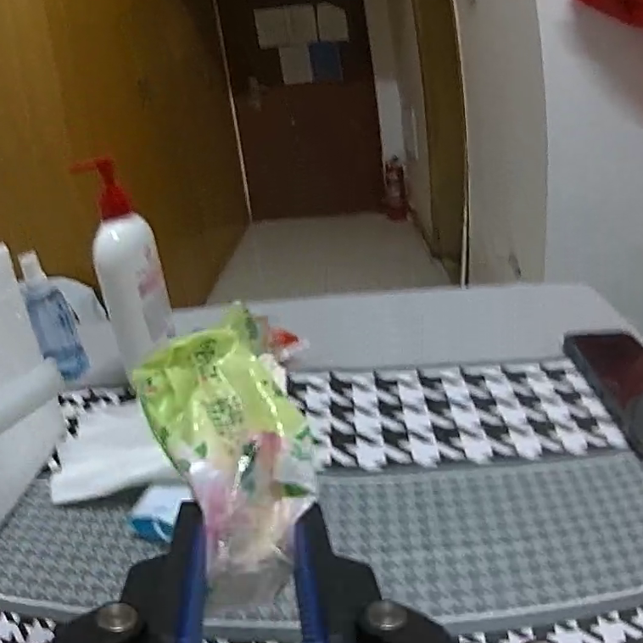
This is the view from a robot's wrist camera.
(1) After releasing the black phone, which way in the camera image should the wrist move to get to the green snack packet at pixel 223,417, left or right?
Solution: left
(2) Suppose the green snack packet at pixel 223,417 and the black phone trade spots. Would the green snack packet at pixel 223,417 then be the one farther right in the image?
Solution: yes
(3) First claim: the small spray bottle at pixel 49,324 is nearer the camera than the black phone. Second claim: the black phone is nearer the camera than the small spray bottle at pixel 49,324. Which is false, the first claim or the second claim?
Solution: the first claim
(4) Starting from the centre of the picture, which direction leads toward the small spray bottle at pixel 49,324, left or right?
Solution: left
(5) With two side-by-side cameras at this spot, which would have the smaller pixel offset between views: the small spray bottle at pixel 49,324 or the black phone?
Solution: the small spray bottle
